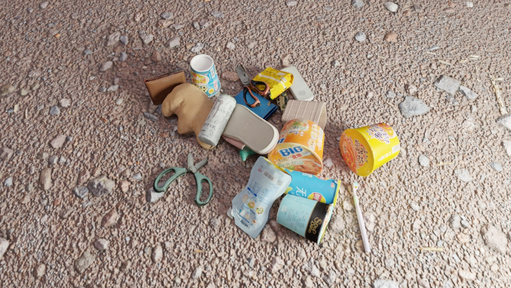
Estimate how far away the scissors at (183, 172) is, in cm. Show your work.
Opposite edges: (156, 177), (211, 196)
Physical span parallel to the image plane ≈ 16.3 cm
Span in the image = √((211 - 156)² + (196 - 177)²) = 58 px
Focal length ≈ 370 px
Distance from the camera = focal length · physical span / span in the image = 370 · 16.3 / 58 = 104.0 cm
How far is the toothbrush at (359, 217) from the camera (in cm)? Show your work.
Opposite edges: (353, 182), (367, 252)
Physical span parallel to the image plane ≈ 18.7 cm
Span in the image = √((367 - 353)² + (252 - 182)²) = 71 px
Distance from the camera = focal length · physical span / span in the image = 370 · 18.7 / 71 = 97.5 cm
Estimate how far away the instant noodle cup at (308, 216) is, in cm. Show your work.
Opposite edges: (280, 204), (328, 224)
Physical span parallel to the image plane ≈ 13.1 cm
Span in the image = √((328 - 280)² + (224 - 204)²) = 52 px
Distance from the camera = focal length · physical span / span in the image = 370 · 13.1 / 52 = 93.2 cm
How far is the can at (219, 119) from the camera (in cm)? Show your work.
Opposite edges: (229, 95), (205, 143)
Physical span parallel to the image plane ≈ 15.3 cm
Span in the image = √((229 - 205)² + (143 - 95)²) = 54 px
Distance from the camera = focal length · physical span / span in the image = 370 · 15.3 / 54 = 104.8 cm
